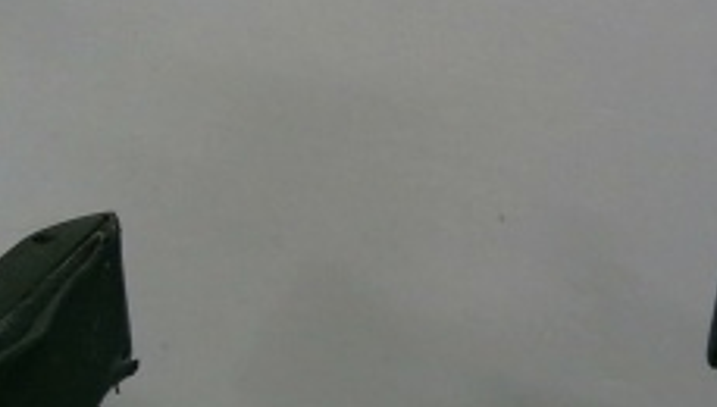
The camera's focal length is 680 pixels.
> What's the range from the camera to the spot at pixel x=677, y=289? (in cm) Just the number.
14.2
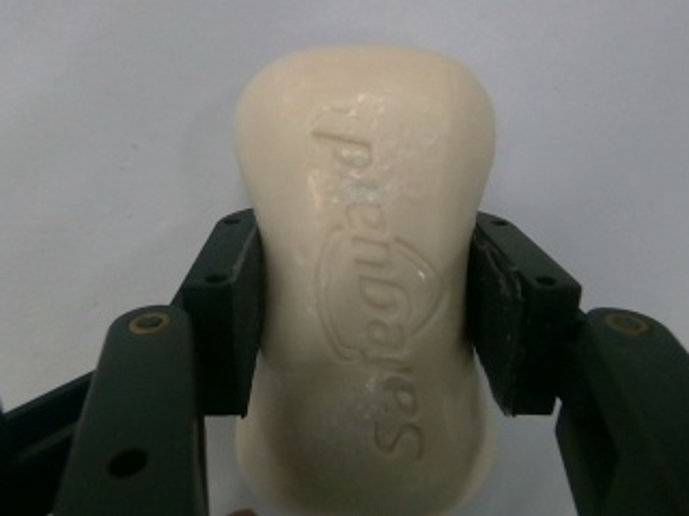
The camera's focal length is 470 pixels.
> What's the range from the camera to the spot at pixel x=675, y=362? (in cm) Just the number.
6.5
